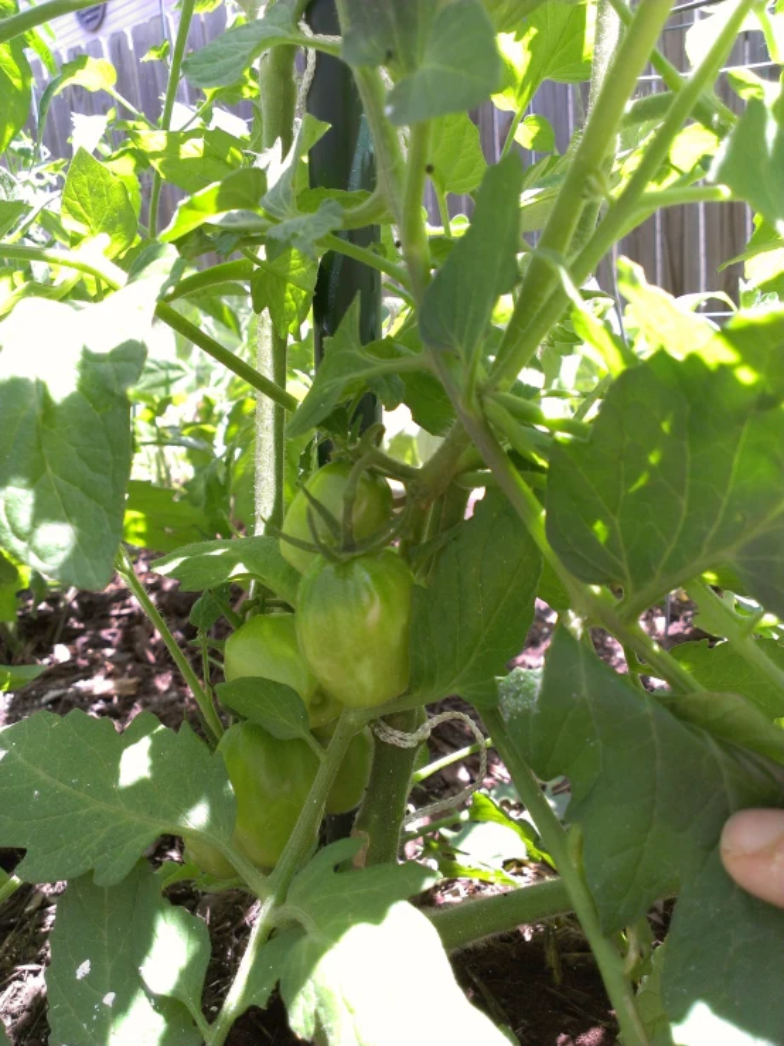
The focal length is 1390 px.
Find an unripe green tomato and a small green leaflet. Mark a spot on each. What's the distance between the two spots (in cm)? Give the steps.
Unripe green tomato: pixel (357, 627), depth ≈ 45.4 cm
Small green leaflet: pixel (476, 607), depth ≈ 46.8 cm
Difference across the image ≈ 4.0 cm
Depth difference = 46.8 − 45.4 = 1.4 cm
Distance = √(difference across the image² + depth difference²) = √(4.0² + 1.4²) = 4.2 cm
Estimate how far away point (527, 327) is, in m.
0.433
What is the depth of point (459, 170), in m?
0.578
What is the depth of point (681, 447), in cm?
40.0
